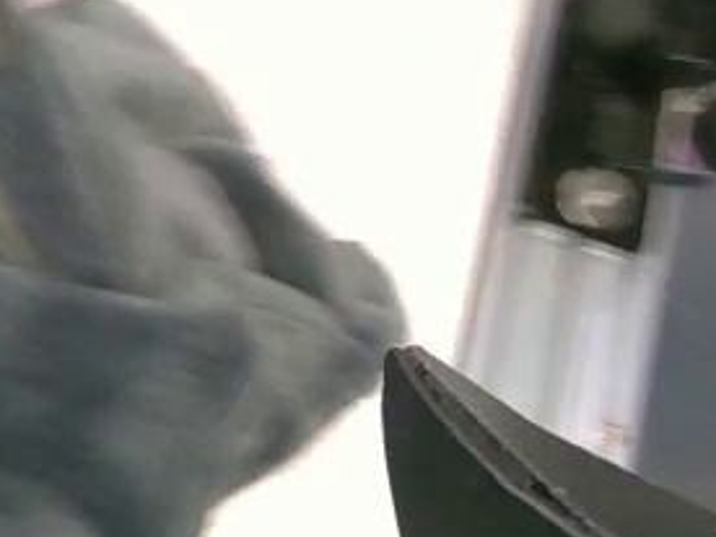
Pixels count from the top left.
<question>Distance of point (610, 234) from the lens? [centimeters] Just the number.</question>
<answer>47.3</answer>
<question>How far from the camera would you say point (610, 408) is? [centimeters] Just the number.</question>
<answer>47.2</answer>
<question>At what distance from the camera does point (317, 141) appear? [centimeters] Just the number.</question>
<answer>43.5</answer>
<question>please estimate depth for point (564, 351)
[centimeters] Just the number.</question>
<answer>46.7</answer>
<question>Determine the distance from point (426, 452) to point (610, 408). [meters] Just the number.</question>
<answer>0.361</answer>
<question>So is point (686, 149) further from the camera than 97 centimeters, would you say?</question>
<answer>no</answer>
